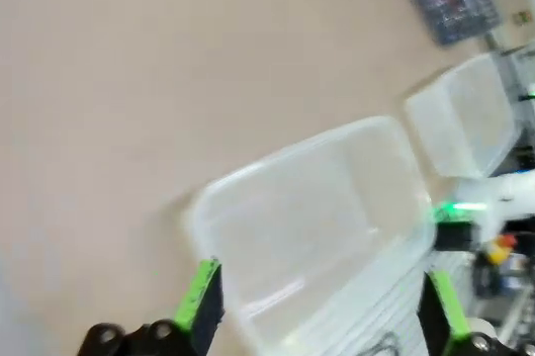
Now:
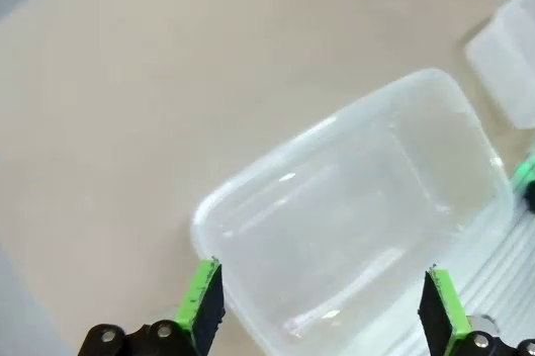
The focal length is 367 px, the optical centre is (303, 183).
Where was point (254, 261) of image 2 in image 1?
[219, 253]
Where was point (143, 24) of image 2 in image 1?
[152, 22]
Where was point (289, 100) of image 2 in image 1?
[265, 120]
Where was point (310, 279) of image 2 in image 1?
[263, 276]
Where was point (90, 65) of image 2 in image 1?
[98, 47]
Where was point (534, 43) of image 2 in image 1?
[462, 107]
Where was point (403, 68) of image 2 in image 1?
[356, 110]
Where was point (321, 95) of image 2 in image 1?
[290, 121]
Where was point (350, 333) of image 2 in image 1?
[290, 327]
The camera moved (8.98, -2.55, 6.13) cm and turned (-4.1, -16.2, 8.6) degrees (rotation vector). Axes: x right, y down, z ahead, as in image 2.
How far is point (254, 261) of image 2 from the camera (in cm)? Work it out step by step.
In image 1: (219, 253)
Lens distortion: small
With the camera's turn undone = (219, 253) rotated by (4.1, 16.2, -8.6) degrees = (333, 229)
Disparity in x = 333 - 254 = 79 px
Pixels from centre = 333 - 303 = 30 px
Depth = (focal length · move right - pixels from centre · move ahead) / disparity = (367 · 8.98 - 30 · 6.13) / 79 = (3295.66 - 183.9) / 79 = 3111.76 / 79 = 39.4 cm
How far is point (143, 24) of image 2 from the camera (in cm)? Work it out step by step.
In image 1: (152, 22)
Lens distortion: too large to triangulate
Estimated depth ≈ 39.3 cm
